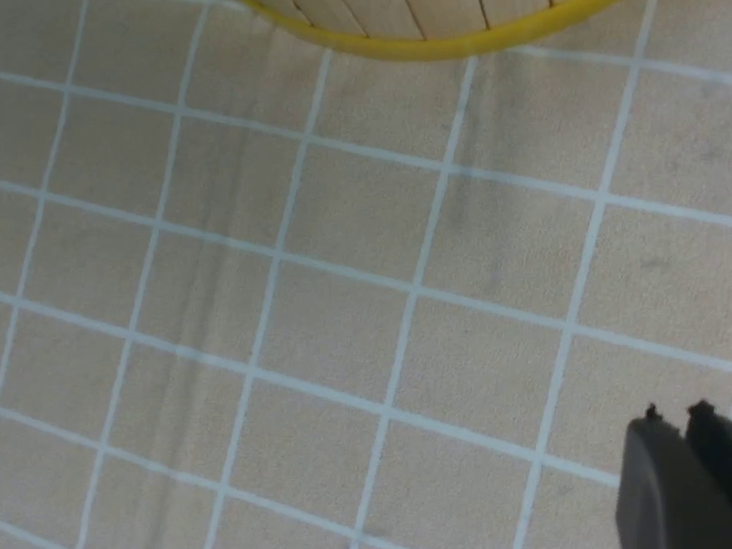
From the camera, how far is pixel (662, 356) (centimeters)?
Estimated at 21.6 centimeters.

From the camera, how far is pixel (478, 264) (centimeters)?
Estimated at 23.3 centimeters.

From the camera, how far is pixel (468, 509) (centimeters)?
Estimated at 22.8 centimeters.

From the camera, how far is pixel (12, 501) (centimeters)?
Estimated at 27.4 centimeters.

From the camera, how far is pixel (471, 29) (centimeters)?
Estimated at 22.3 centimeters.

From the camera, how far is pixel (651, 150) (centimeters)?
Estimated at 22.2 centimeters.

